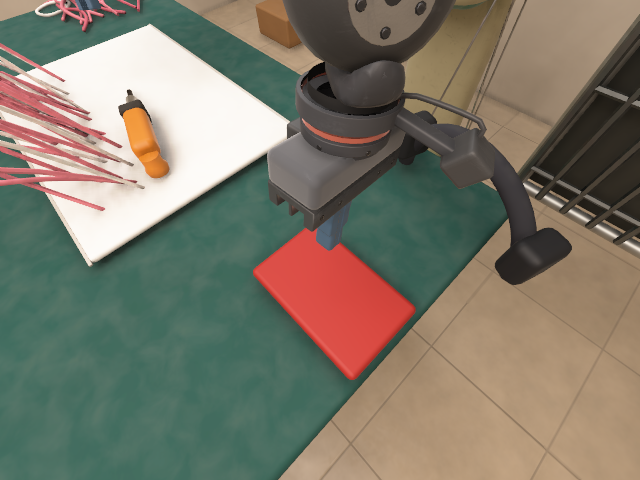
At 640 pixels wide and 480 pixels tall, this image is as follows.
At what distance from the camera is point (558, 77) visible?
5.212ft

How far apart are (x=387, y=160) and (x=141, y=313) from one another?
0.433 meters

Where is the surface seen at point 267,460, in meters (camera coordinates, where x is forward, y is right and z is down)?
(0.356, -0.064, 0.267)

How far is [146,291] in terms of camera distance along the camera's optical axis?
18.67 inches

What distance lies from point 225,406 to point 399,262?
1.083 feet

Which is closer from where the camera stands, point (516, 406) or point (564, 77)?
point (516, 406)

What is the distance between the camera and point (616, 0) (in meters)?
1.282

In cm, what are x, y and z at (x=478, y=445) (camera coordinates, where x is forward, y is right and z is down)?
(96.7, 52.1, 67.6)

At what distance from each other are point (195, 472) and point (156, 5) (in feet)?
4.436

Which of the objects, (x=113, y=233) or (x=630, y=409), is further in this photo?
(x=630, y=409)

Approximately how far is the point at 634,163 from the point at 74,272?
0.902m

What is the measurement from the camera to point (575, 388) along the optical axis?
1.044 meters

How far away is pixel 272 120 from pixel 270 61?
285 mm

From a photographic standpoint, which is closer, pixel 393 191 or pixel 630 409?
pixel 393 191

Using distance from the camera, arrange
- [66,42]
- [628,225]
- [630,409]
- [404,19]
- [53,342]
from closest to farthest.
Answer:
1. [404,19]
2. [53,342]
3. [628,225]
4. [66,42]
5. [630,409]

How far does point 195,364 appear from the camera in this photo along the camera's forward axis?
1.362ft

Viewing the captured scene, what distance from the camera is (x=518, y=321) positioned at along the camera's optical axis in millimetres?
1170

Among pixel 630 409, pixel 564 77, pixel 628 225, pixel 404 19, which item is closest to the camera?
pixel 404 19

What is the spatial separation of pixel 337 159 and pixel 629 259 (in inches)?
68.91

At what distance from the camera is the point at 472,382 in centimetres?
106.3

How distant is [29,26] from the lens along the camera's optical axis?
0.969m

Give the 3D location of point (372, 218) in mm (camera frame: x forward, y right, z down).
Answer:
(535, 96, -39)

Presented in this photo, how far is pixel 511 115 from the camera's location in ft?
5.948
